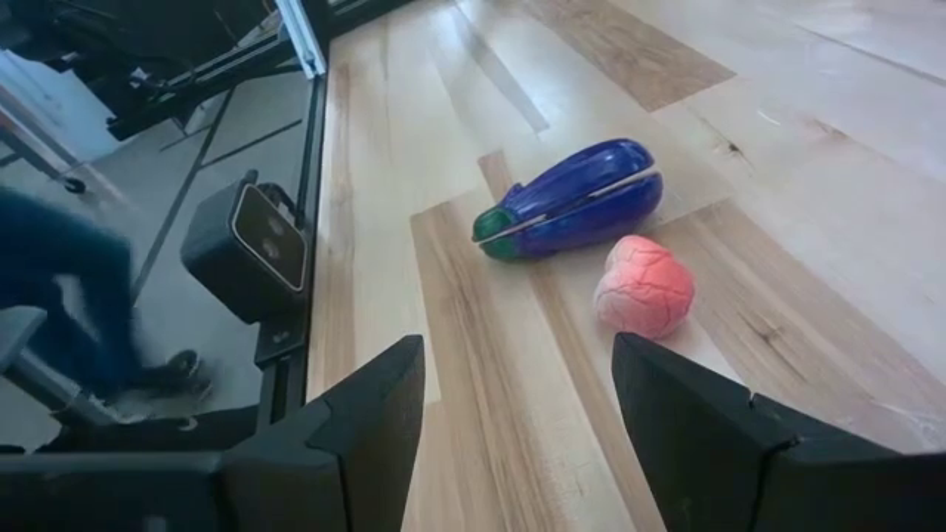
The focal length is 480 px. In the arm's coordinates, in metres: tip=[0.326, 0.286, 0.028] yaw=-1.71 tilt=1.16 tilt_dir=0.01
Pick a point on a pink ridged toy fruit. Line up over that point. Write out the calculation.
Pink ridged toy fruit: pixel (645, 290)
Spot straight below the gripper: (563, 437)
Offset right in the picture ≈ 0.032 m
Offset up in the picture ≈ 0.031 m
Picture right, in the arm's axes = (cos(yaw), sin(yaw)) = (cos(-1.71), sin(-1.71)) = (-0.139, -0.990)
Picture up, in the arm's axes = (-sin(yaw), cos(yaw)) = (0.990, -0.139)
Move = offset right × picture right + offset up × picture up = 0.032 × (-0.139, -0.990) + 0.031 × (0.990, -0.139) = (0.026, -0.036) m
Target = tip + move = (0.326, 0.286) + (0.026, -0.036) = (0.352, 0.250) m
Distance to move = √(0.026² + (-0.036)²) = 0.044 m
Lined up before moving (within 0.02 m)? 0.044 ≥ 0.02, so no
